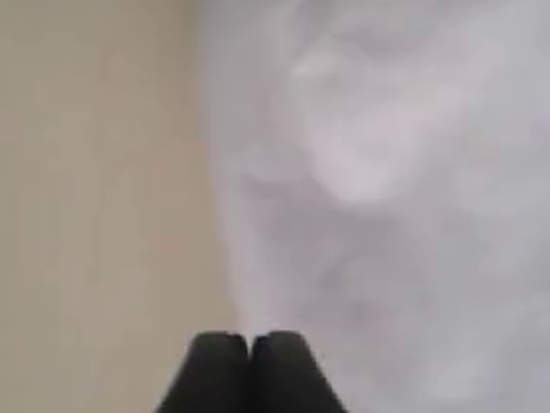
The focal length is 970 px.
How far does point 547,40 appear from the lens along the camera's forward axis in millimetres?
225

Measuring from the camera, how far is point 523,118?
221 millimetres

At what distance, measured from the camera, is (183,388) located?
0.333 feet

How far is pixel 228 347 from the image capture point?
0.113 meters

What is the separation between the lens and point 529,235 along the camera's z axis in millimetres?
214
